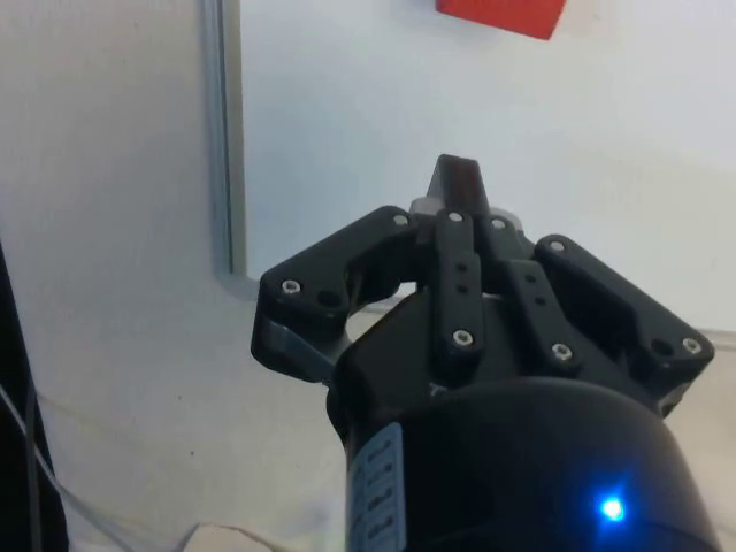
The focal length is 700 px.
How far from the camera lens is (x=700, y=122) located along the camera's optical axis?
1.188ft

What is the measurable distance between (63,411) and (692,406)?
0.472 m

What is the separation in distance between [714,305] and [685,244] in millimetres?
56

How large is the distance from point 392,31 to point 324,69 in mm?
39

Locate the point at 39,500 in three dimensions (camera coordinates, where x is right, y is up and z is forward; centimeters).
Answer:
(-29.8, -19.2, 63.7)

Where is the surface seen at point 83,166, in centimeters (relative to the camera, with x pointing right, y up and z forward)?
(-16.3, 7.0, 40.1)

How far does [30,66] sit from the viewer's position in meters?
0.363

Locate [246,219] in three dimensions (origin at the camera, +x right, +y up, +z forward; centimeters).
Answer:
(-7.3, 4.1, 41.4)

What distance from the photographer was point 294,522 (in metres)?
0.635

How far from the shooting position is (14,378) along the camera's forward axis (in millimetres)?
529

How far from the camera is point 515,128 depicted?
1.208 feet

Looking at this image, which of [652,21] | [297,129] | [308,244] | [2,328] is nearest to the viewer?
[652,21]

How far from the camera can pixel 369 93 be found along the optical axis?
1.179 feet

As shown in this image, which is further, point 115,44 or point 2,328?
point 2,328

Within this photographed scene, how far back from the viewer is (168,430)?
560 mm

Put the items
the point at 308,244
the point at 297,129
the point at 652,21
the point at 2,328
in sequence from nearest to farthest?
the point at 652,21
the point at 297,129
the point at 308,244
the point at 2,328

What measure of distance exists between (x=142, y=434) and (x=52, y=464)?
0.100 meters

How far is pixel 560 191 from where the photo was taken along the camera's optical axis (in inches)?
15.45

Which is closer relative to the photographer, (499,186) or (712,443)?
(499,186)

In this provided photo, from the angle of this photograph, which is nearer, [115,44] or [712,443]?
[115,44]

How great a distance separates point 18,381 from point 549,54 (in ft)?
1.439

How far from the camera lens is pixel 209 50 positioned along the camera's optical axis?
350 millimetres

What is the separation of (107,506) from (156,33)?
45.0cm
